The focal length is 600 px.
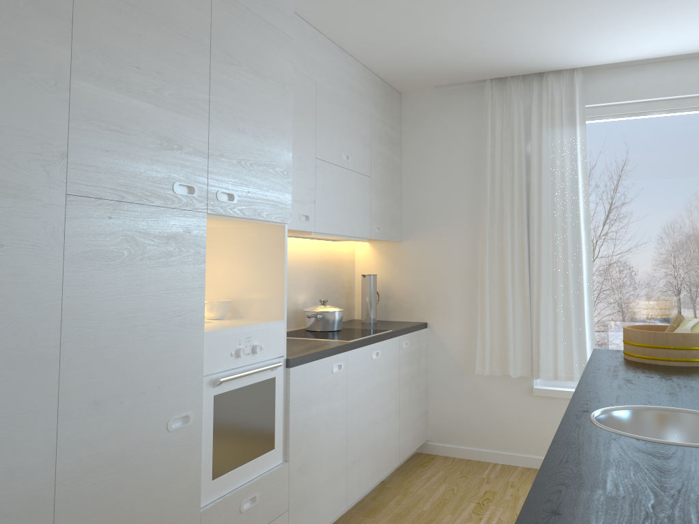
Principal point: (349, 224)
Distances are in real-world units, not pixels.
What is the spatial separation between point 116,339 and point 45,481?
15.9 inches

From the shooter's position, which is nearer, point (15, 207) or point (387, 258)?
point (15, 207)

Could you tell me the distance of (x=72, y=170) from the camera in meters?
1.65

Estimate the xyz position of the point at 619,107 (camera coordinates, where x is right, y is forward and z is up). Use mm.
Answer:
(1825, 4085, 788)

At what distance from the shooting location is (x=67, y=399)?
1.62 metres

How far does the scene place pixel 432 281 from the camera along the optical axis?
449 cm

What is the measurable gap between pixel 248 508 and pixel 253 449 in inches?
8.4

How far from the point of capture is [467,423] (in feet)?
14.2

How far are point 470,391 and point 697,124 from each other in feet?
7.68

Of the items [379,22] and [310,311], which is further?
[310,311]

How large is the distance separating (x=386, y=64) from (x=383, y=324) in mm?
1804

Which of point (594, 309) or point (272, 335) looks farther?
point (594, 309)

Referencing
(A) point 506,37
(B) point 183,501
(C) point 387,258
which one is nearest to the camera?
(B) point 183,501

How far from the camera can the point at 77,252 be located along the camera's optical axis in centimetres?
166

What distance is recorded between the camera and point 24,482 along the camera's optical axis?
4.91 feet

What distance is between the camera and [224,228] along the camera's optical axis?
2.85 meters

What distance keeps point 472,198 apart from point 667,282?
54.6 inches

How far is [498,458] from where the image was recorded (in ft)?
13.8

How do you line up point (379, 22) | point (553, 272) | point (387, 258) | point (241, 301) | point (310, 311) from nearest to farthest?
point (241, 301) < point (379, 22) < point (310, 311) < point (553, 272) < point (387, 258)

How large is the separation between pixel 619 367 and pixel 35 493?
2.13 metres

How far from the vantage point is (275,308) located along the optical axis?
106 inches

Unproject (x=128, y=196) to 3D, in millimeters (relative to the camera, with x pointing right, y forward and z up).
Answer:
(-671, 1836, 82)

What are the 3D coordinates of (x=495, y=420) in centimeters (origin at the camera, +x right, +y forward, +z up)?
(103, 423, -138)
